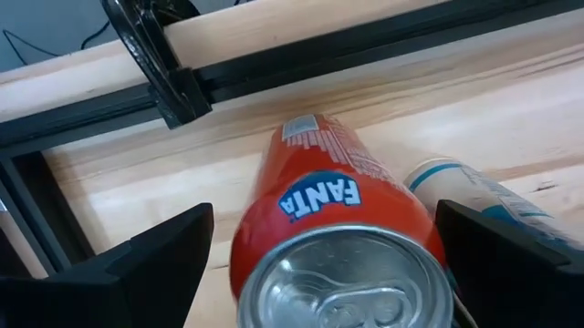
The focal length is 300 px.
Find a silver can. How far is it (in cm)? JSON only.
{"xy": [349, 276], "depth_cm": 7.4}
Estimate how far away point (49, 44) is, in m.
0.94
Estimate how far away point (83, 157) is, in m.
0.19
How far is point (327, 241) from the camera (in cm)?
7.1
